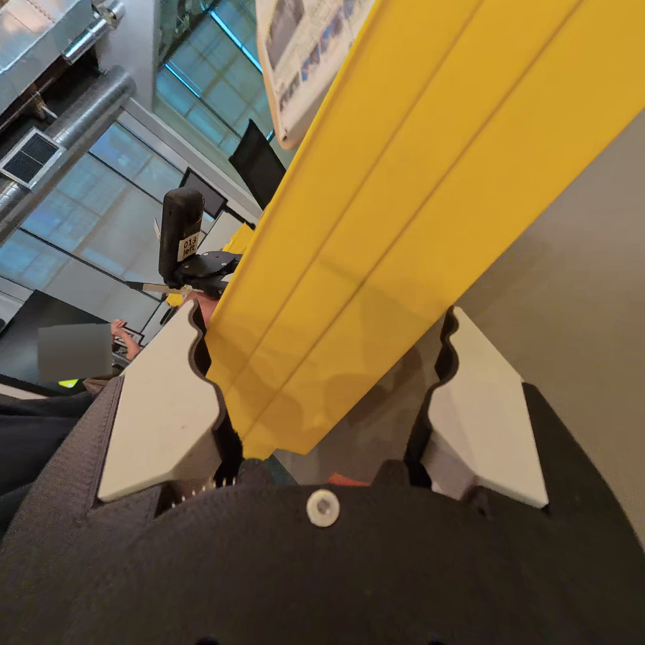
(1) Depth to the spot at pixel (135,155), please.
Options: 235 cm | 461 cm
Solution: 461 cm
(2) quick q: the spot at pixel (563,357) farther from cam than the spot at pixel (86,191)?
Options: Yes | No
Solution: No
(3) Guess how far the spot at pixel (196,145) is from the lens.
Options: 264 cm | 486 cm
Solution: 486 cm
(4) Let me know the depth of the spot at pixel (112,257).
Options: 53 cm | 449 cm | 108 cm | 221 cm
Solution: 449 cm
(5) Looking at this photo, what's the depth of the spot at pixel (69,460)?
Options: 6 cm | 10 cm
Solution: 6 cm
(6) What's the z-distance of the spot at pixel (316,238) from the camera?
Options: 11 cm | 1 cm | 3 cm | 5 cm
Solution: 11 cm
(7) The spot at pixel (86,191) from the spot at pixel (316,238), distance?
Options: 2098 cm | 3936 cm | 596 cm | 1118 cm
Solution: 596 cm
